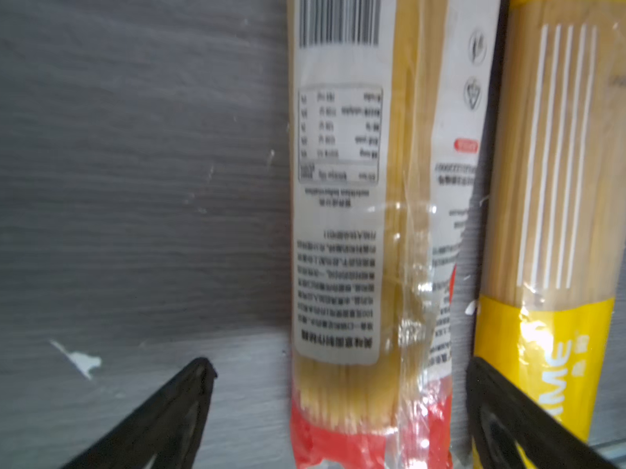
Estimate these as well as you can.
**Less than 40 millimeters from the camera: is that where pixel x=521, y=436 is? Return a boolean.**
false

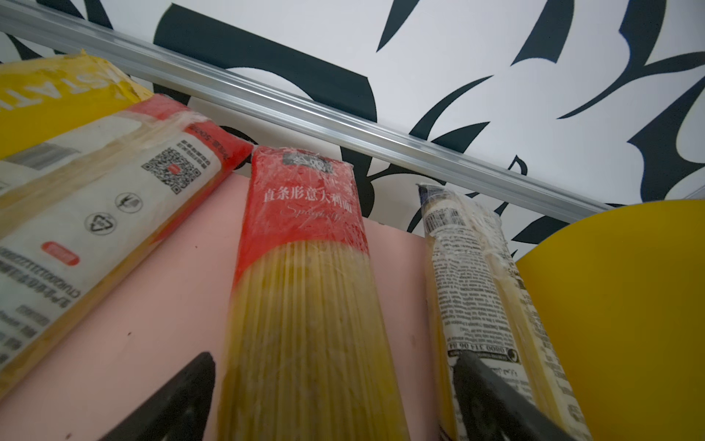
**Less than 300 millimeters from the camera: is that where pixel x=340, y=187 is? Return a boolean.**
true

